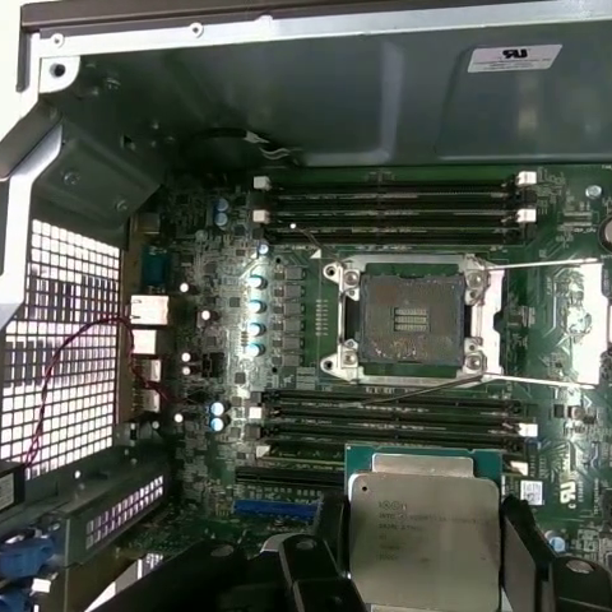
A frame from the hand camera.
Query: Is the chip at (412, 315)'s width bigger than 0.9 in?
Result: Yes.
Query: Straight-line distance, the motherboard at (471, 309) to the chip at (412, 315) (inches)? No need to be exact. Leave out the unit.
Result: 1
